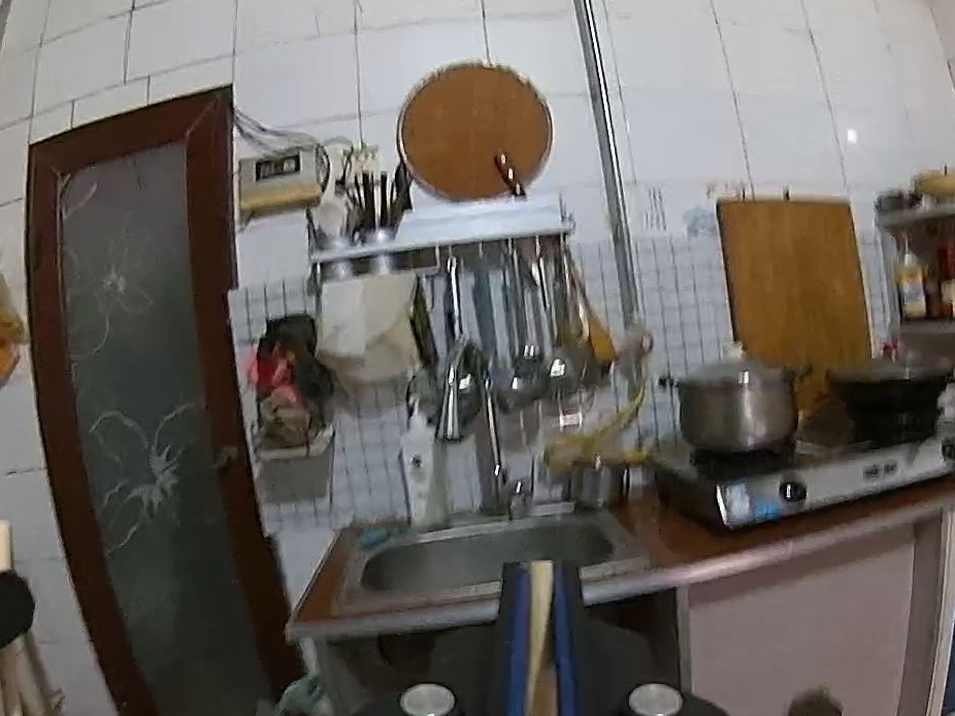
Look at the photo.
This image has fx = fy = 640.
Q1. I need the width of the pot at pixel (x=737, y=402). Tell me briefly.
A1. 23.3 centimetres or so.

